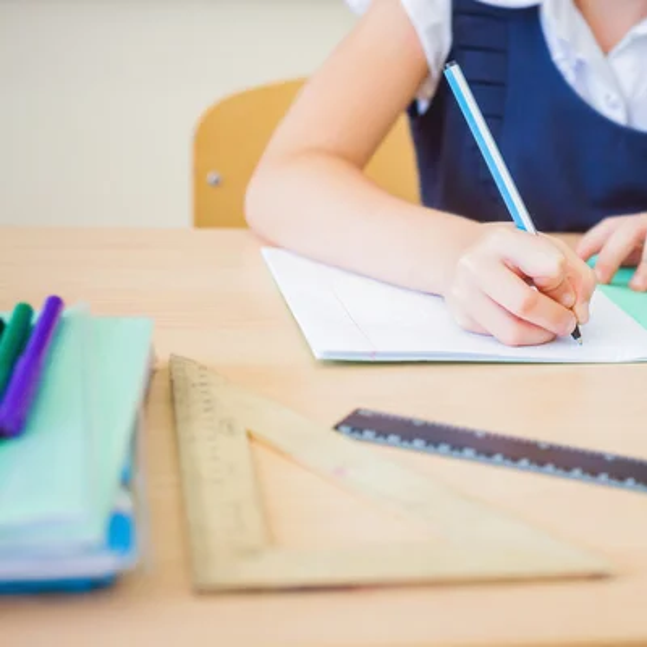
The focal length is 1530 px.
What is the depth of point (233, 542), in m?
0.493
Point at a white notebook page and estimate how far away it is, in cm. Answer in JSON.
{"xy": [429, 322], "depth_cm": 69.0}
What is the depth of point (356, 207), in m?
0.781
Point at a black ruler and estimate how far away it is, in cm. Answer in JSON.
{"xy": [549, 458], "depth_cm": 56.1}
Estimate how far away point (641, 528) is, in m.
0.522
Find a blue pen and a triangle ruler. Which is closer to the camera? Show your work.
Blue pen: pixel (490, 152), depth ≈ 70.5 cm
Triangle ruler: pixel (355, 473), depth ≈ 53.8 cm
Depths: 53.8 < 70.5
Closer to the camera: triangle ruler
